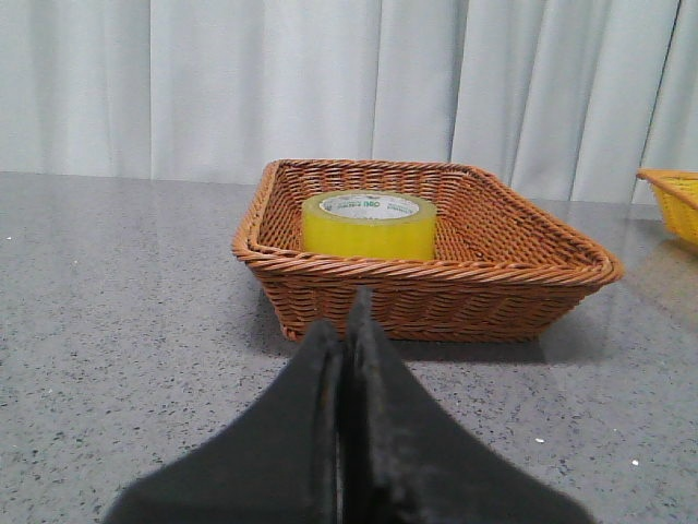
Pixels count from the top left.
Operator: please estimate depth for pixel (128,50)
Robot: Roughly 28.3 inches.
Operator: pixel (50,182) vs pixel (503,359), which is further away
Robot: Pixel (50,182).
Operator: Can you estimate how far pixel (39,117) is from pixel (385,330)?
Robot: They're about 25.6 inches apart.
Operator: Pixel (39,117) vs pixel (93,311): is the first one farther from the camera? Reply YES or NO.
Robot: YES
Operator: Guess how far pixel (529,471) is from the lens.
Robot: Depth: 9.7 inches.
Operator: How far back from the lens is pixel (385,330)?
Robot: 13.4 inches from the camera.
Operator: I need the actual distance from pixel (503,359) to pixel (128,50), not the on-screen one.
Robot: Roughly 25.0 inches.
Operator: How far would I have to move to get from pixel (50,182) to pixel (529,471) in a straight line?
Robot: Just about 28.2 inches.
